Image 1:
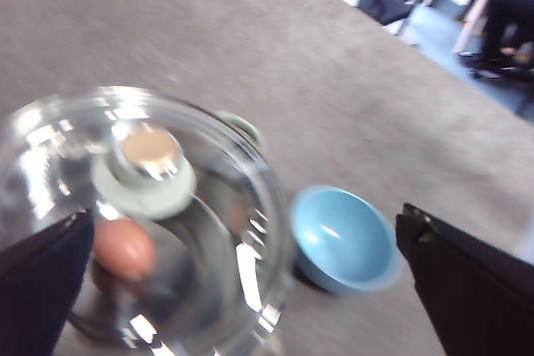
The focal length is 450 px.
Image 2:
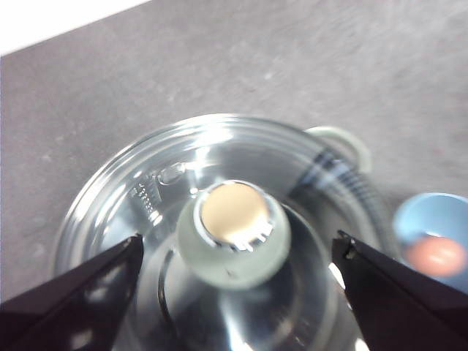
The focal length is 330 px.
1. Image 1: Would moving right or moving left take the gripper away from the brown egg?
right
